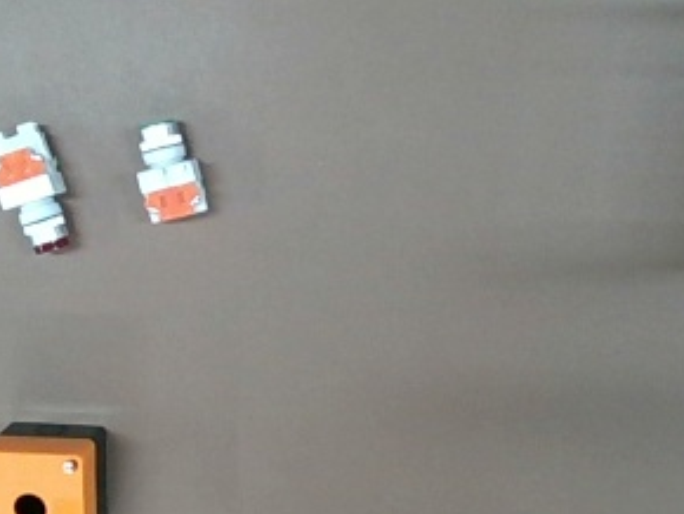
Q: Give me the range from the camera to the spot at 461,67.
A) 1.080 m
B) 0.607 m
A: B) 0.607 m
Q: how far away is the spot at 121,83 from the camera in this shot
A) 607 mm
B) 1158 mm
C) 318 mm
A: A) 607 mm
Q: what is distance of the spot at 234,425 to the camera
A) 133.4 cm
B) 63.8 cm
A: B) 63.8 cm
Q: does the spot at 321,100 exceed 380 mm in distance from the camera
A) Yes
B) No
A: A) Yes
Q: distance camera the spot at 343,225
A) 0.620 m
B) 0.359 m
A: A) 0.620 m
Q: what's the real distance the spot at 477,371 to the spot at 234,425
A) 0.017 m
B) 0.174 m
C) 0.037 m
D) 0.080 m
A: B) 0.174 m
